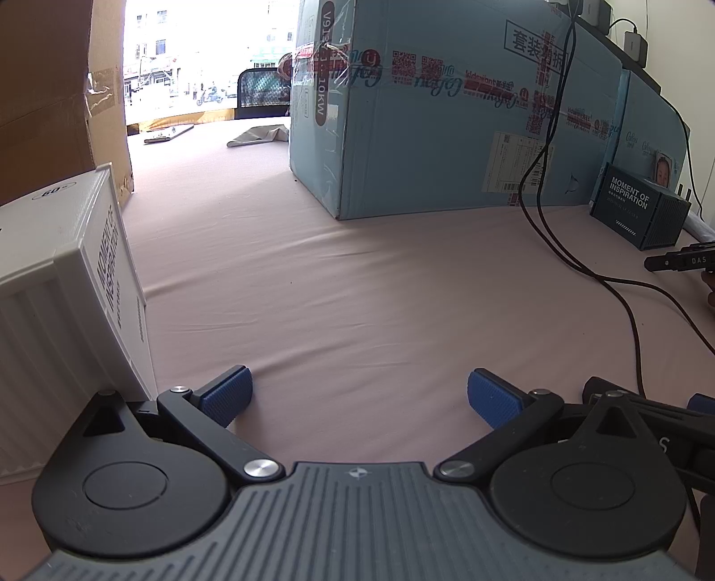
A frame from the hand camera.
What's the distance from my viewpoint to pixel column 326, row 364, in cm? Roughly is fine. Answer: Roughly 17 centimeters
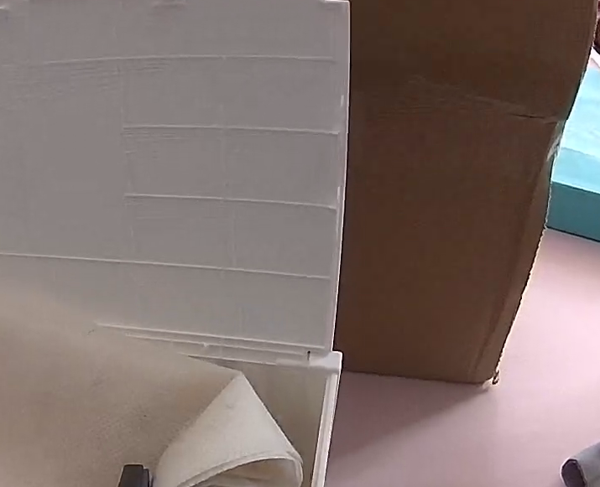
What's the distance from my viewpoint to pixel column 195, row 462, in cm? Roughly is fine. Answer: Roughly 12 centimeters
